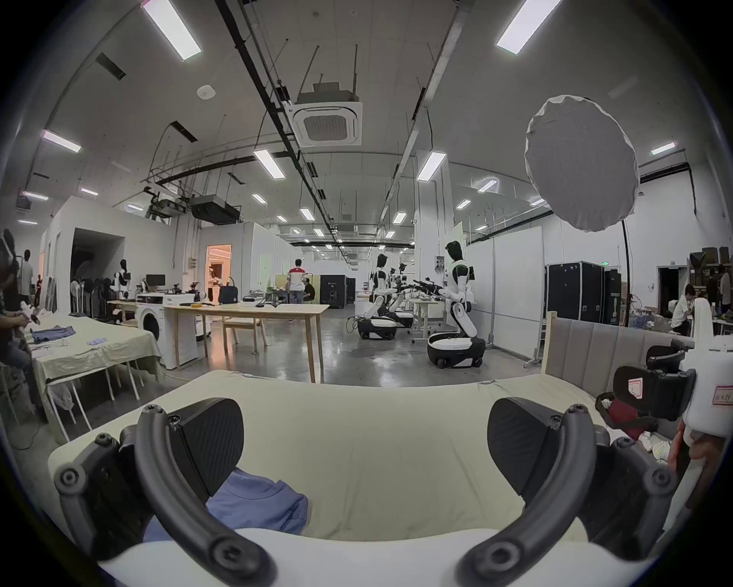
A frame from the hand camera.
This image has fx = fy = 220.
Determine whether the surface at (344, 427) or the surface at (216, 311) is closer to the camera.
The surface at (344, 427)

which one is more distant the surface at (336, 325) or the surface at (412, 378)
The surface at (336, 325)

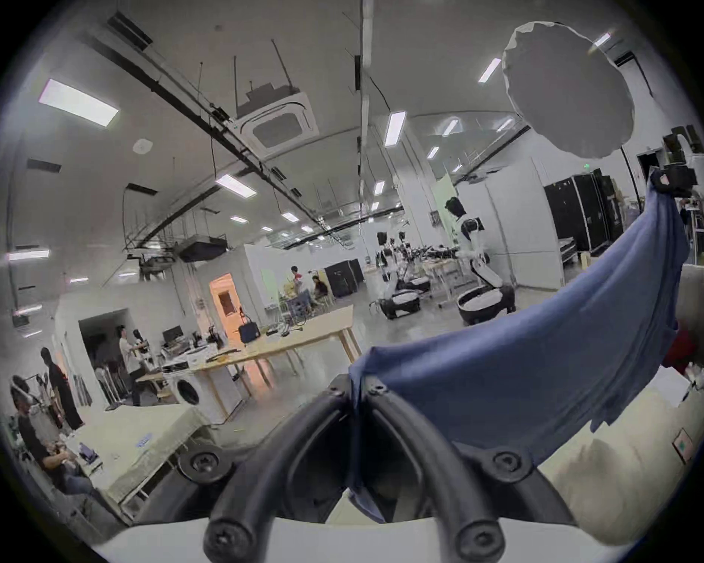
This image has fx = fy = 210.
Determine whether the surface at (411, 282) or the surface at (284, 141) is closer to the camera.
The surface at (284, 141)

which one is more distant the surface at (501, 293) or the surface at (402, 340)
The surface at (402, 340)

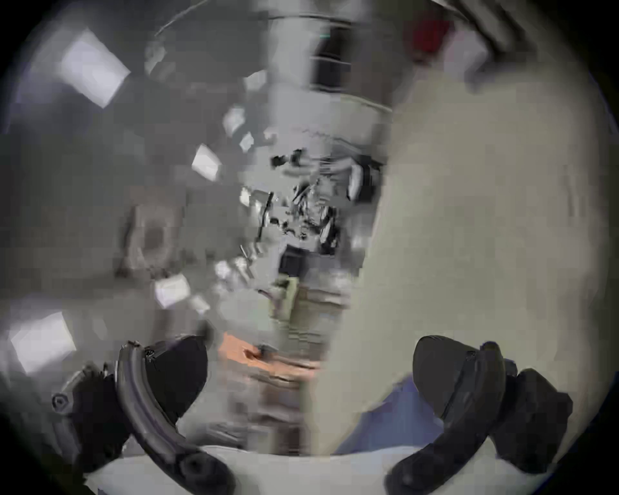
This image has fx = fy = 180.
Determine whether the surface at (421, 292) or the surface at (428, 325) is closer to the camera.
The surface at (428, 325)

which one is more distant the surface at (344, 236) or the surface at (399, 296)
The surface at (344, 236)

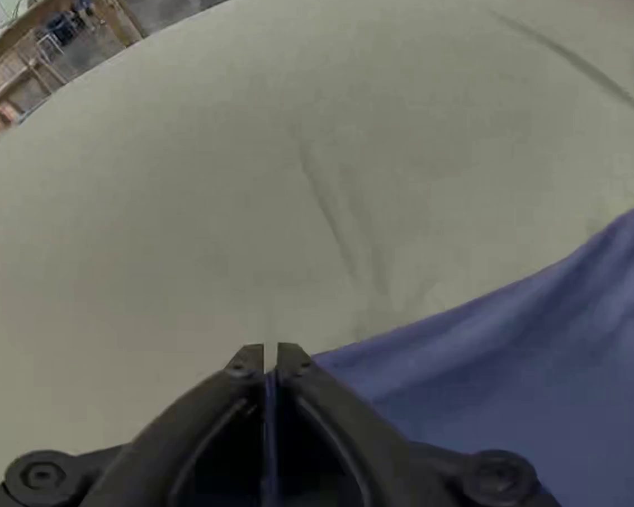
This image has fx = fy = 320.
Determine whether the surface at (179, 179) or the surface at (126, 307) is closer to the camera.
The surface at (126, 307)

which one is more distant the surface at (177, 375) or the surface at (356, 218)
The surface at (356, 218)

